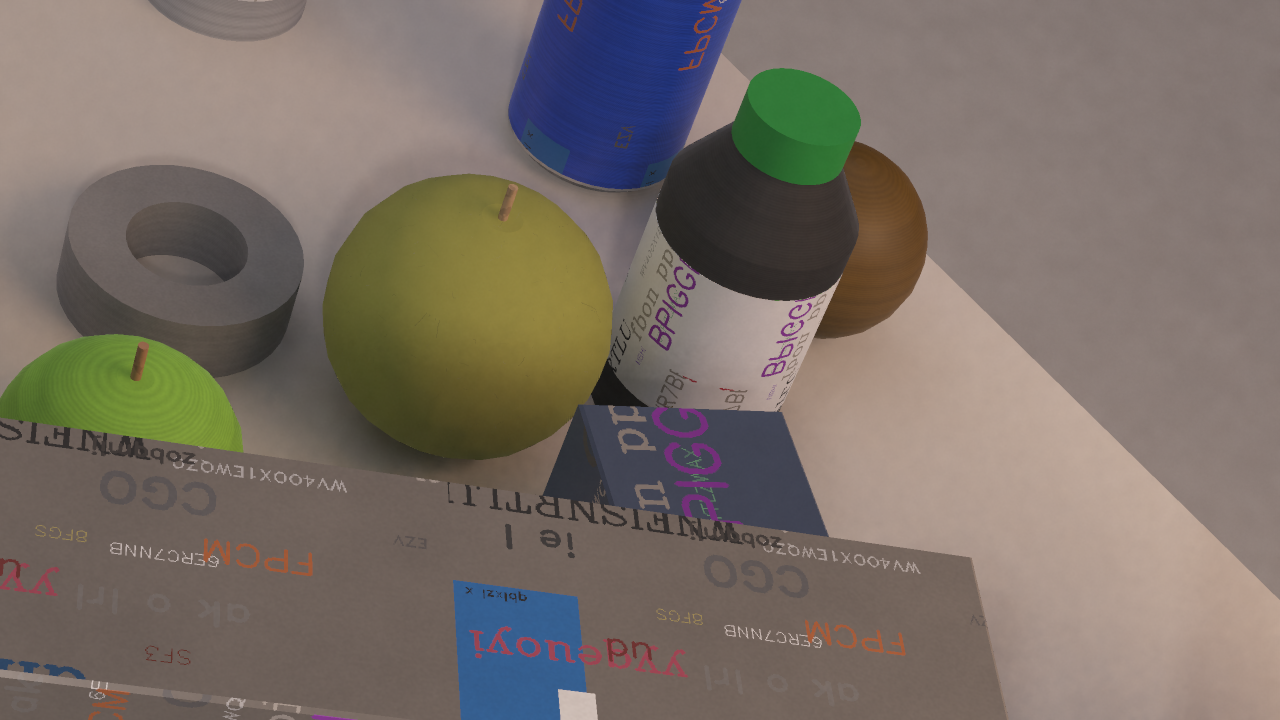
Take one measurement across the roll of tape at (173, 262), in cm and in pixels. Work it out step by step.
Real size ≈ 6.1 cm
Edges: (67, 229), (294, 300)
Size in pixels = √((294 - 67)² + (300 - 229)²) = 238 px
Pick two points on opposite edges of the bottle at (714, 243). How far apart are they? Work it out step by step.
Real size ≈ 5.1 cm
Edges: (650, 218), (834, 290)
Size in pixels = √((834 - 650)² + (290 - 218)²) = 198 px
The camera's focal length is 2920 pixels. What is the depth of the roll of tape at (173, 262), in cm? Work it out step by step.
Distance from the camera = focal length · real size / size in pixels = 2920 · 6.1 / 238 = 74.8 cm
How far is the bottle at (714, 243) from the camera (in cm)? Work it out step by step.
Distance from the camera = focal length · real size / size in pixels = 2920 · 5.1 / 198 = 75.2 cm
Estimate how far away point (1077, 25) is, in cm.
220.0
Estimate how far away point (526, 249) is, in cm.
72.0
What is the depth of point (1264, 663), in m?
0.791
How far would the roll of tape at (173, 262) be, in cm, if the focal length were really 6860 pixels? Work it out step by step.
Distance from the camera = focal length · real size / size in pixels = 6860 · 6.1 / 238 = 175.8 cm
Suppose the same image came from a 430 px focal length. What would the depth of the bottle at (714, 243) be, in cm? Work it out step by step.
Distance from the camera = focal length · real size / size in pixels = 430 · 5.1 / 198 = 11.1 cm
